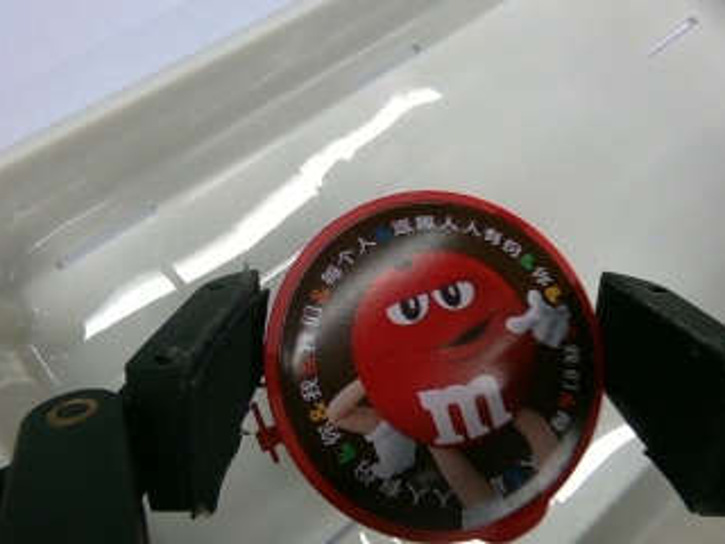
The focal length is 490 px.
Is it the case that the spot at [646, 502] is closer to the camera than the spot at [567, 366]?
No

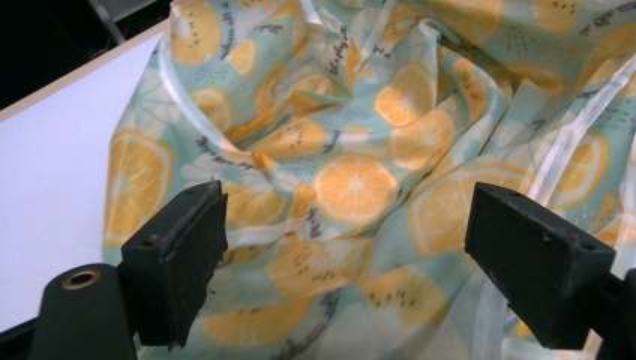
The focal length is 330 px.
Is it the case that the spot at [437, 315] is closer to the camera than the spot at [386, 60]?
Yes

